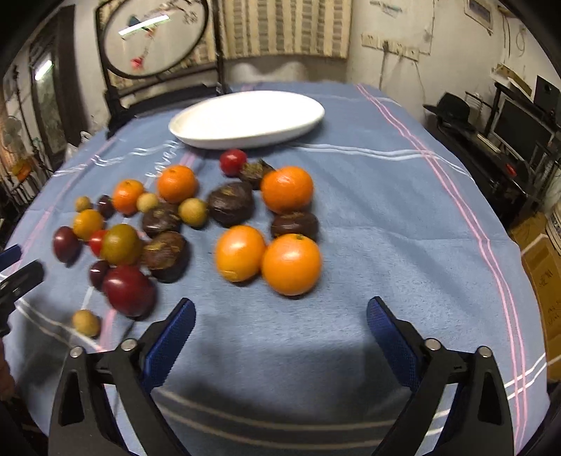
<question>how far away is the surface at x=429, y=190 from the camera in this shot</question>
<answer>Roughly 206 mm from the viewpoint.</answer>
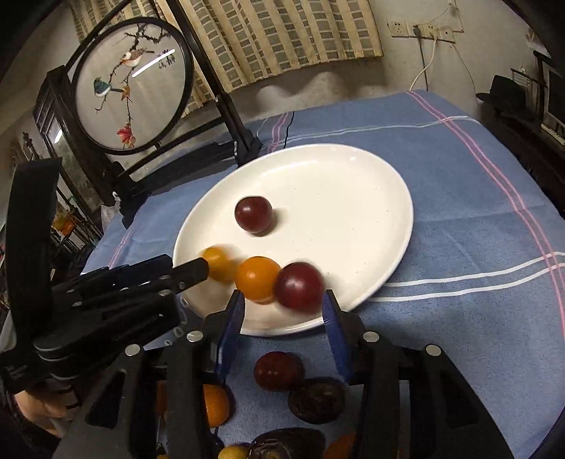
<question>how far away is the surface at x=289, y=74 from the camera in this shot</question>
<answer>Roughly 756 mm from the viewpoint.</answer>
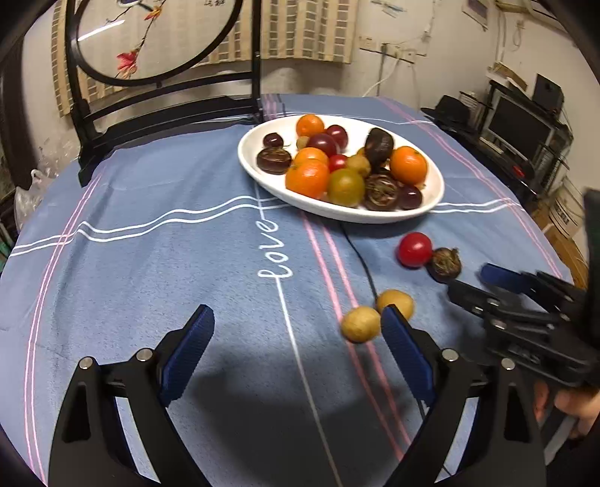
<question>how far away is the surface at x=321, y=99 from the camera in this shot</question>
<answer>Roughly 518 mm from the viewpoint.</answer>
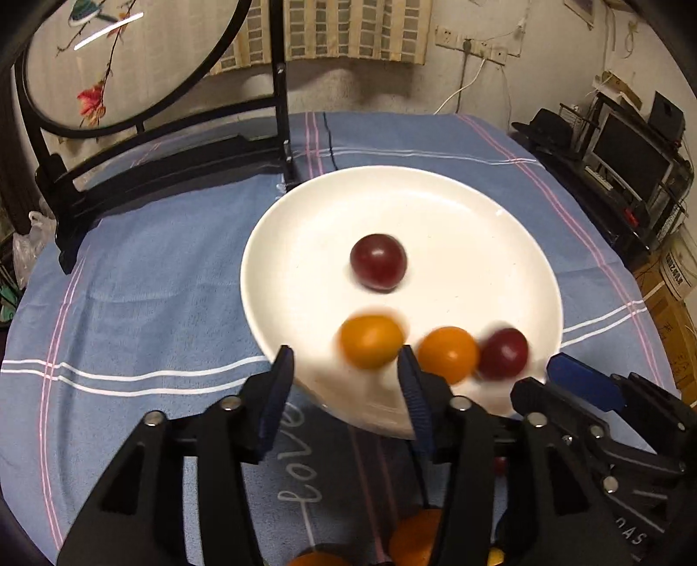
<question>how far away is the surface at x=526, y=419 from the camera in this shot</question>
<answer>Roughly 63 mm from the viewpoint.</answer>
